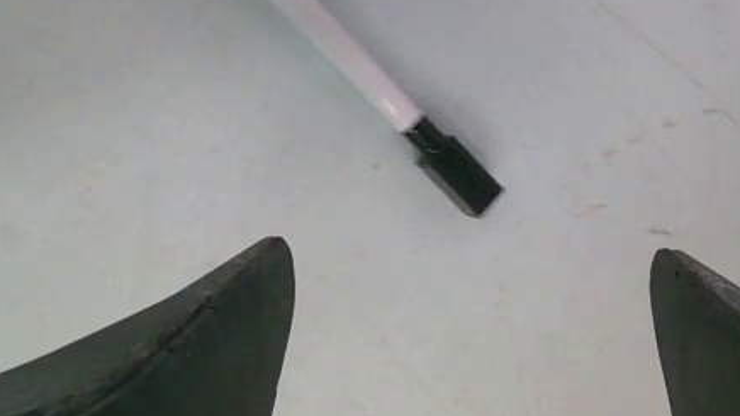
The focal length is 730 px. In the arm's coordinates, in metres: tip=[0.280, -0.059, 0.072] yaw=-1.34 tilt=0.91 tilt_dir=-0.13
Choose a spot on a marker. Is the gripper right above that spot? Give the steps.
Marker: pixel (448, 163)
Spot straight below the gripper: (373, 232)
Offset right in the picture ≈ 0.019 m
Offset up in the picture ≈ 0.020 m
Picture right, in the arm's axes = (cos(yaw), sin(yaw)) = (cos(-1.34), sin(-1.34)) = (0.229, -0.973)
Picture up, in the arm's axes = (-sin(yaw), cos(yaw)) = (0.973, 0.229)
Move = offset right × picture right + offset up × picture up = 0.019 × (0.229, -0.973) + 0.020 × (0.973, 0.229) = (0.024, -0.014) m
Target = tip + move = (0.280, -0.059) + (0.024, -0.014) = (0.304, -0.073) m
Length of the move = √(0.024² + (-0.014)²) = 0.028 m
Lined up (within 0.02 m)? 0.028 ≥ 0.02, so no
